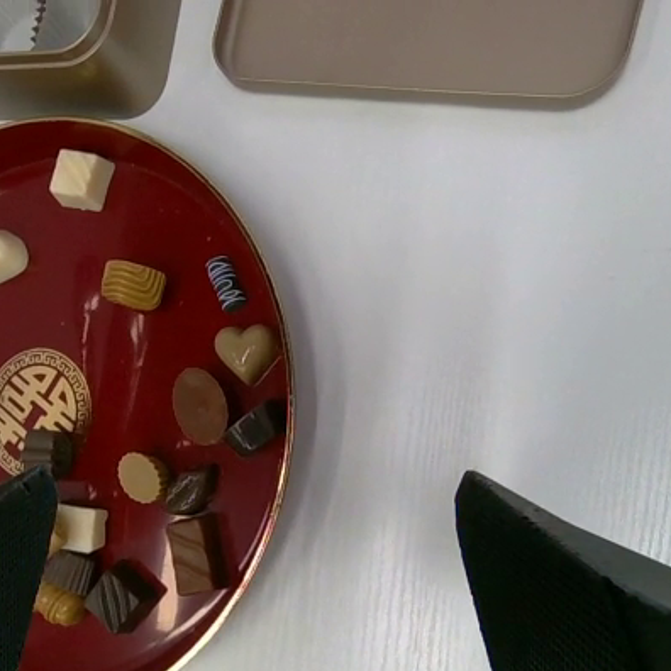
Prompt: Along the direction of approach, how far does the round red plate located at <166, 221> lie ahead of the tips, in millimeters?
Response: 201 millimetres

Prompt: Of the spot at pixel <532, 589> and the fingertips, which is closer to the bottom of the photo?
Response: the spot at pixel <532, 589>

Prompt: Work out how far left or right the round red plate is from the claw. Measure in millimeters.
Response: 47 millimetres to the left

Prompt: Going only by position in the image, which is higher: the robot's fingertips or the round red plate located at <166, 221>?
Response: the round red plate located at <166, 221>

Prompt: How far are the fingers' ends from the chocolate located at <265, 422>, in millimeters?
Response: 132 millimetres

